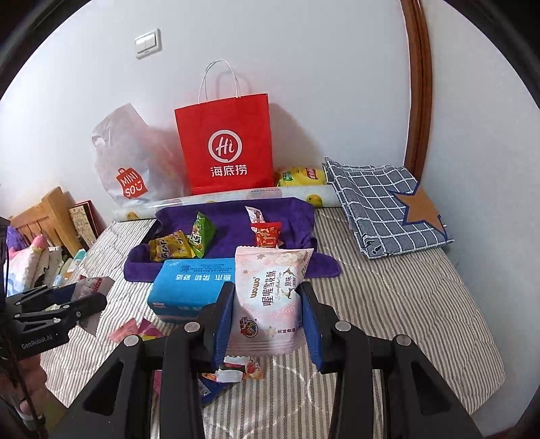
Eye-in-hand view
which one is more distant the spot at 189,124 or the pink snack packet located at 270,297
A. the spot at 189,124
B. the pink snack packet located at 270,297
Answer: A
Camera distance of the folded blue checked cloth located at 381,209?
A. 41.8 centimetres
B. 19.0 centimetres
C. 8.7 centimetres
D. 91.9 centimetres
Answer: A
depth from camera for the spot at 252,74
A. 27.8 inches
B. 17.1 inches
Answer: B
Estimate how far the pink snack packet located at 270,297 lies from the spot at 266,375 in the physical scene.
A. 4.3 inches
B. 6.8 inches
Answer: B
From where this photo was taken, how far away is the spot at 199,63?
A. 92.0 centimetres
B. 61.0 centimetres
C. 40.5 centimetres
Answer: C
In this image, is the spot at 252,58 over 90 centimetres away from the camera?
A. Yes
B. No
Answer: B
